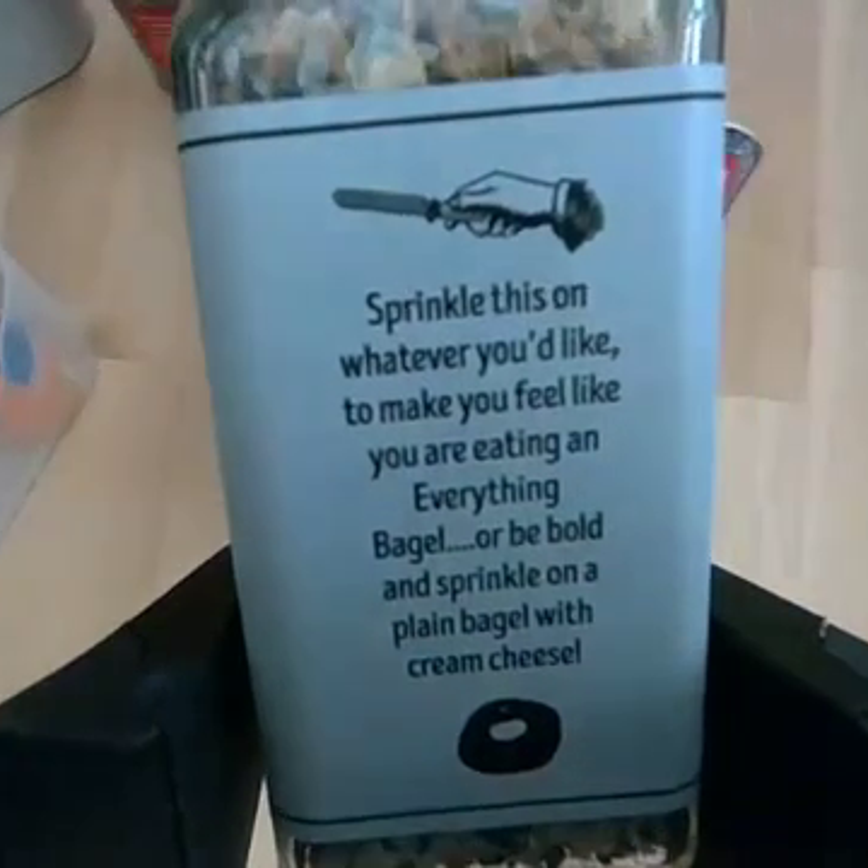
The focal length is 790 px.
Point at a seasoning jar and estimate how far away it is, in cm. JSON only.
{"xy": [456, 177], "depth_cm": 5.8}
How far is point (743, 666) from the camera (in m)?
0.071
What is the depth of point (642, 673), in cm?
6.9
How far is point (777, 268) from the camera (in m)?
0.298
